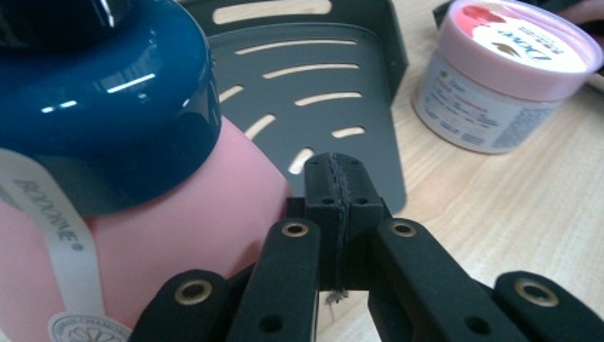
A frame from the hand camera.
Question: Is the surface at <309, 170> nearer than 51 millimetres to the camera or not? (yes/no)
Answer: No

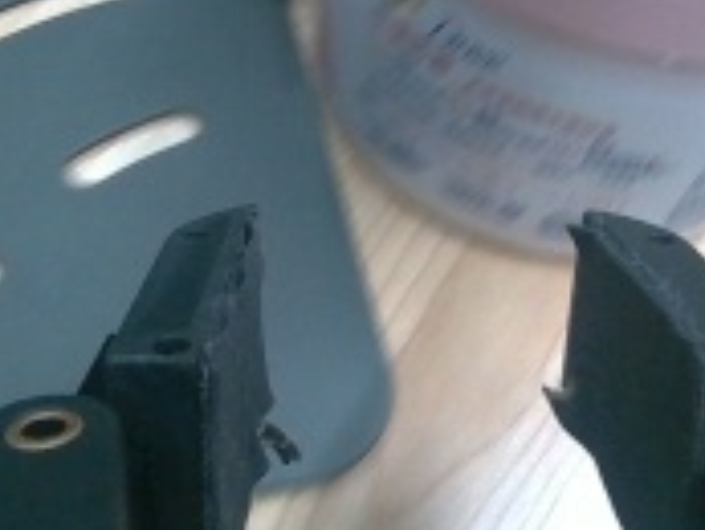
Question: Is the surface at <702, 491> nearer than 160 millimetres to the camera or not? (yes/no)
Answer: Yes

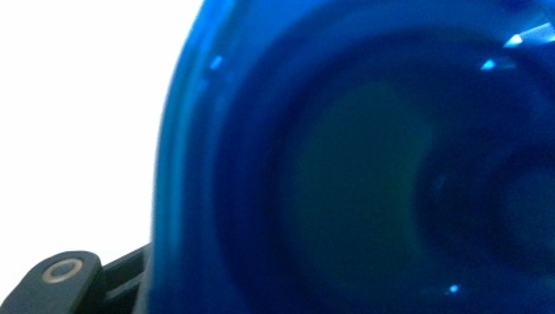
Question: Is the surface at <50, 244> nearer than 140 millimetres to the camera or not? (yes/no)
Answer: No

